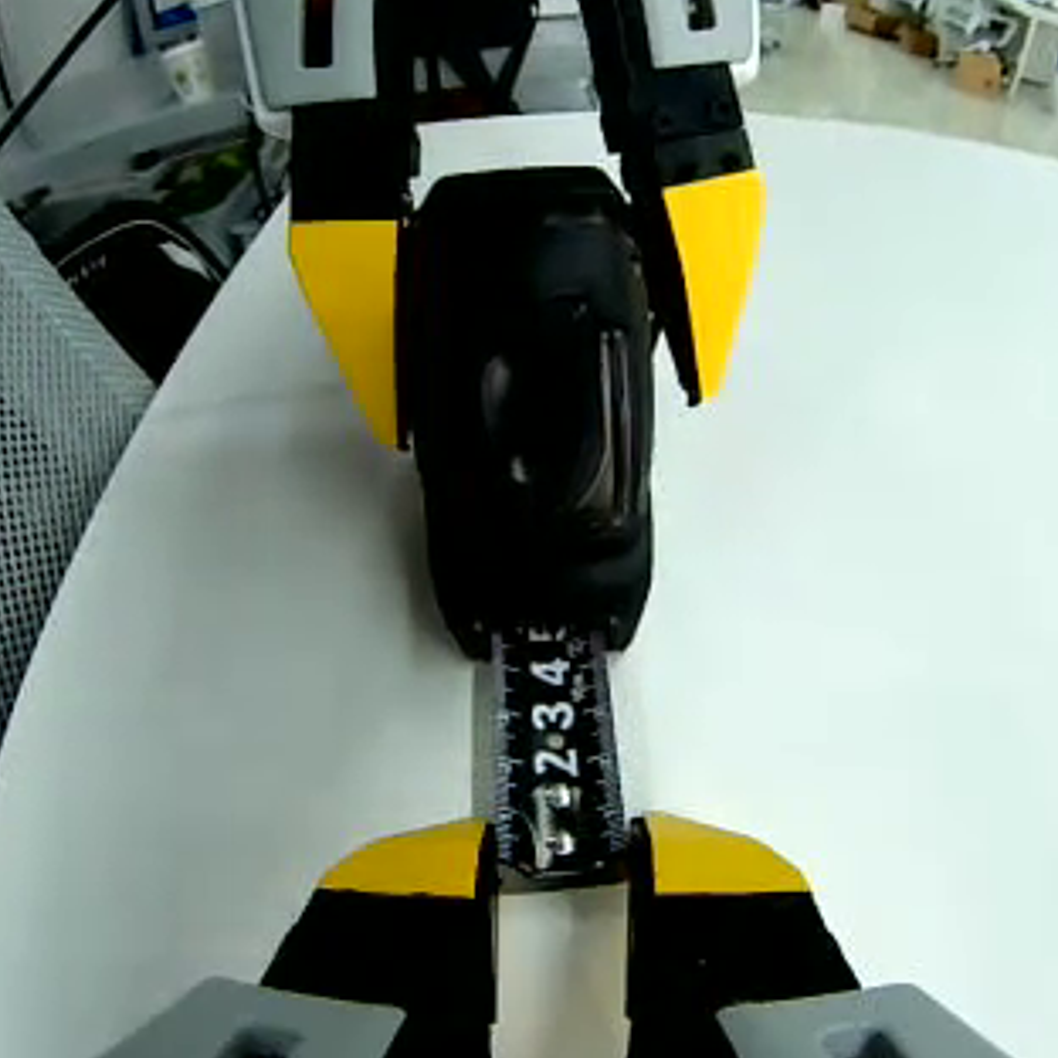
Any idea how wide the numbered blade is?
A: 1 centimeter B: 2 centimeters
B: 2 centimeters
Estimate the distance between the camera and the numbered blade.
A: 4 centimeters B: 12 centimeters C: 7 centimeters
B: 12 centimeters
